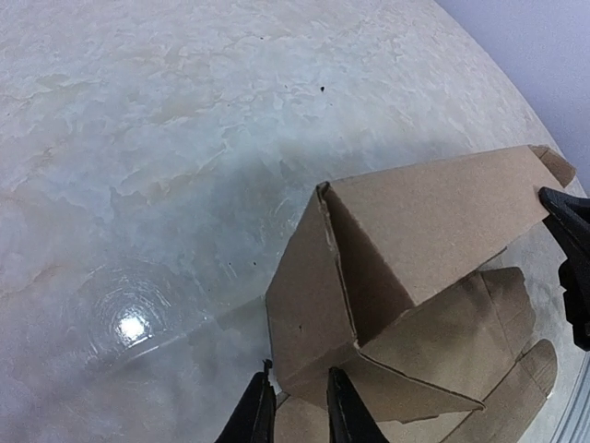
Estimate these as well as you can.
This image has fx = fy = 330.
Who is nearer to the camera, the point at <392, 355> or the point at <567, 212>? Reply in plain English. It's the point at <567, 212>.
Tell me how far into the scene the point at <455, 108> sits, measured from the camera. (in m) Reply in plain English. I'd say 0.335 m.
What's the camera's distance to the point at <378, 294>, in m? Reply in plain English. About 0.089 m from the camera.
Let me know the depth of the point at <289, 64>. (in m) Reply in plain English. 0.262 m from the camera.
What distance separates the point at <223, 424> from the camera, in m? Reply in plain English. It's 0.142 m away.
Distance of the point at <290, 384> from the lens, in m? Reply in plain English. Close to 0.141 m.
